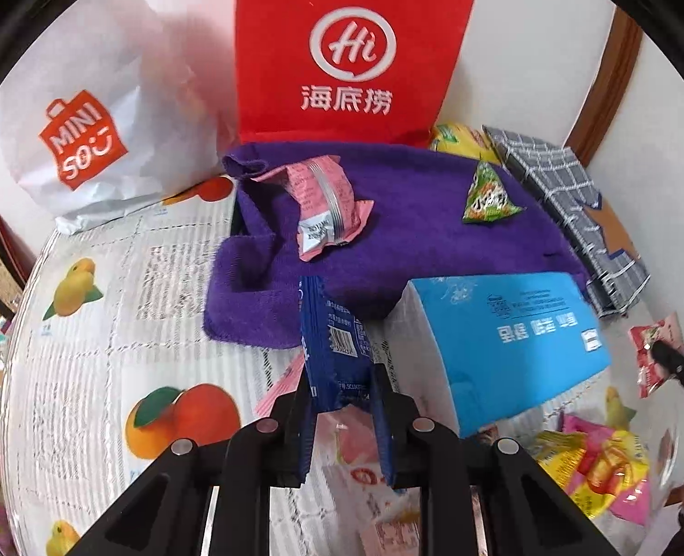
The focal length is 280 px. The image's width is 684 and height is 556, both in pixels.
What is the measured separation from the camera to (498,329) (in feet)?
0.427

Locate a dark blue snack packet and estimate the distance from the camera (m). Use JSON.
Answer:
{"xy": [332, 344], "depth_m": 0.100}

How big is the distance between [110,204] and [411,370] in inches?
12.84

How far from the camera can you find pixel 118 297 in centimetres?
17.8

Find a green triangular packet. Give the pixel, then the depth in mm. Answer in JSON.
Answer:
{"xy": [488, 198], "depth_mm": 260}

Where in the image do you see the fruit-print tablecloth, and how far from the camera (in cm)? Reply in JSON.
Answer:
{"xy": [119, 312], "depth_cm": 17.0}

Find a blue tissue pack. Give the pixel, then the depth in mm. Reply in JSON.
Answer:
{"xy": [508, 344], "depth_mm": 125}

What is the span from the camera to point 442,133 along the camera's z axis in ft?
1.090

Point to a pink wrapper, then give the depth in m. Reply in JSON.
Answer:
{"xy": [325, 207], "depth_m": 0.203}

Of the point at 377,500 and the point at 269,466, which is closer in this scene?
the point at 269,466

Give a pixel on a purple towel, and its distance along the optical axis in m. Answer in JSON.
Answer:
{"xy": [417, 239], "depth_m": 0.251}

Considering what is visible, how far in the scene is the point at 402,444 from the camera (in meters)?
0.066

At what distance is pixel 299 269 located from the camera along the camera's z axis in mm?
210

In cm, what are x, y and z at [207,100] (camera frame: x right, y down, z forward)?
(-14.8, -20.0, 24.1)

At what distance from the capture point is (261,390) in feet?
0.508

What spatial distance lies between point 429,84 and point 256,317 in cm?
29.1

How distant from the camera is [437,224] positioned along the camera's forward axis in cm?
26.9

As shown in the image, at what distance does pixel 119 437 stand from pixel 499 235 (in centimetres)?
38.3

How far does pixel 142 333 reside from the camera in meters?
0.164

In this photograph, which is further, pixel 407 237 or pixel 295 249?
pixel 407 237

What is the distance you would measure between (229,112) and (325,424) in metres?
0.344

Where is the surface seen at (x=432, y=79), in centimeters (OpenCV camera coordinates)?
(9.7, -21.9, 24.0)

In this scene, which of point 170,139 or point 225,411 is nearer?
point 225,411
